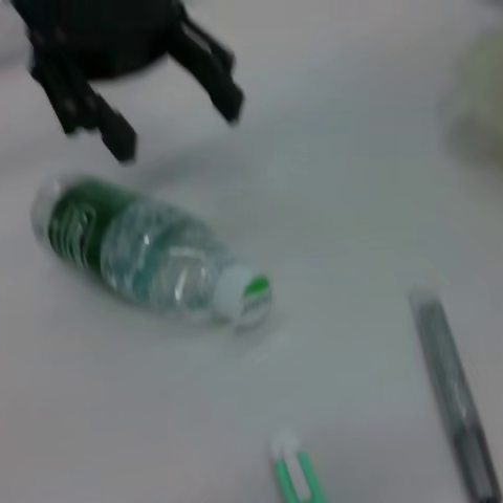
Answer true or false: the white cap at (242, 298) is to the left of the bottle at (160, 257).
false
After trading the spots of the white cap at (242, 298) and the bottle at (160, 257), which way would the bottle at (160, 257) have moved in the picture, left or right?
right
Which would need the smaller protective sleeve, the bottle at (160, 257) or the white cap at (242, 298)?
the white cap
